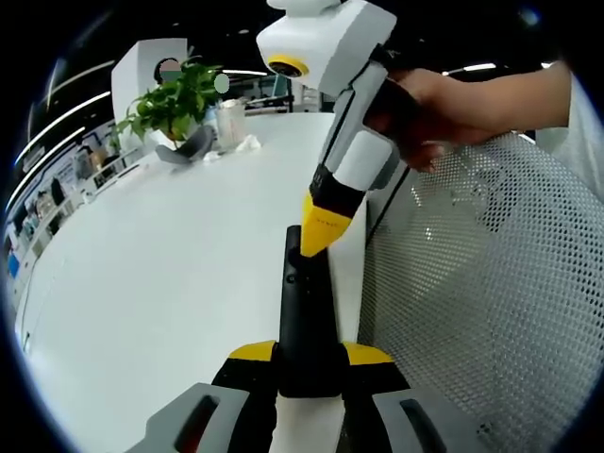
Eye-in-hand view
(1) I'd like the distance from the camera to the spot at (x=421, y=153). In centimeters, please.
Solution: about 10.3 cm
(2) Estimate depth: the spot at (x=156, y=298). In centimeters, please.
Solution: about 14.3 cm
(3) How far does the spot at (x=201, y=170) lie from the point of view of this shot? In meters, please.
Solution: about 0.379 m
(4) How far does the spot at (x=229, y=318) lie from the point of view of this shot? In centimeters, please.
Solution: about 13.7 cm
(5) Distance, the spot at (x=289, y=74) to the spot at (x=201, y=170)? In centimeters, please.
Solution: about 37.5 cm
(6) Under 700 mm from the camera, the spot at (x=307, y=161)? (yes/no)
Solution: yes
